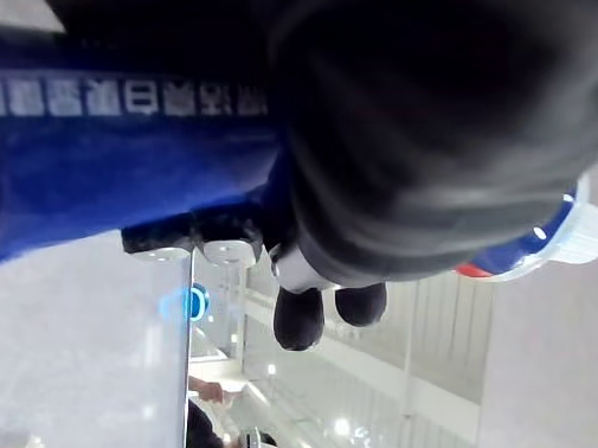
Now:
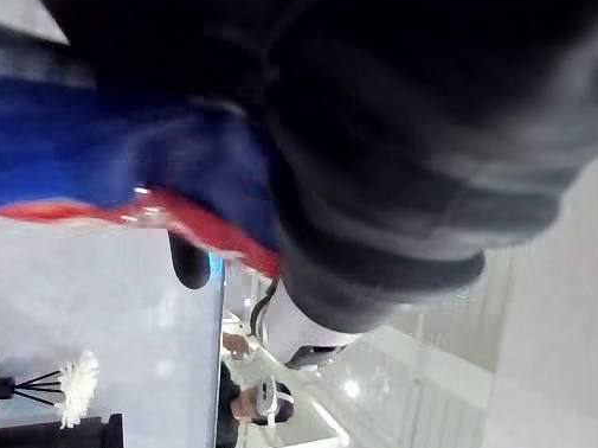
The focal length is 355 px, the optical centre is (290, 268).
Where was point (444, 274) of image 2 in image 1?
on the gripper
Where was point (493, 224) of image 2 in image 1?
on the gripper
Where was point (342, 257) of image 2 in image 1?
on the gripper
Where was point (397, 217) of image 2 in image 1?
on the gripper
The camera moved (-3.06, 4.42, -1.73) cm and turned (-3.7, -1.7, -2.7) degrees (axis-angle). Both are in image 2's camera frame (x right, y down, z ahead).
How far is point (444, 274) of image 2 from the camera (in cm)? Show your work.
Same point in image 1: it moves with the camera, so can't triangulate
Estimated depth ≈ 7.4 cm
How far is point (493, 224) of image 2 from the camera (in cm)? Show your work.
Same point in image 1: it moves with the camera, so can't triangulate
Estimated depth ≈ 6.3 cm
